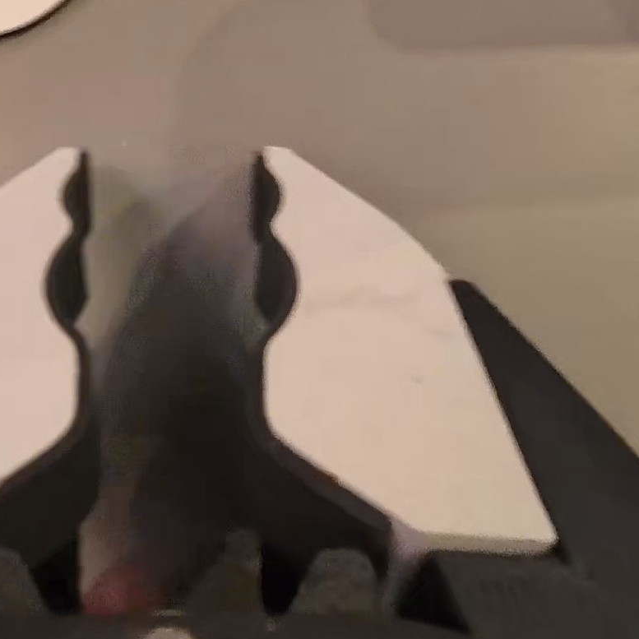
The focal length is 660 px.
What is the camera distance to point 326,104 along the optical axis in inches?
5.72

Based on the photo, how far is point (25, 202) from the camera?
9.8 cm

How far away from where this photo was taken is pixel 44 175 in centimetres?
10.5

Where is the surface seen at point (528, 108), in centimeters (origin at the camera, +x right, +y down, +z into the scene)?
(4.3, -4.7, 15.1)

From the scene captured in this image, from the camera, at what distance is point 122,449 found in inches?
5.47

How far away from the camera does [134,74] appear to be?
139mm

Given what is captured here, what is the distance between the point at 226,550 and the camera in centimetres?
14.2

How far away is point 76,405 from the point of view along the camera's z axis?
0.241 feet

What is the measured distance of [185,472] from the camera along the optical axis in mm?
141

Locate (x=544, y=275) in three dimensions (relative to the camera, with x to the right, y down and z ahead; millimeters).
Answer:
(44, -11, 151)

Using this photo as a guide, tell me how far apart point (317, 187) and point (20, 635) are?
8.1 cm

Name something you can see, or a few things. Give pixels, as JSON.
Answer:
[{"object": "bare grey worktop", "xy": [495, 275]}]
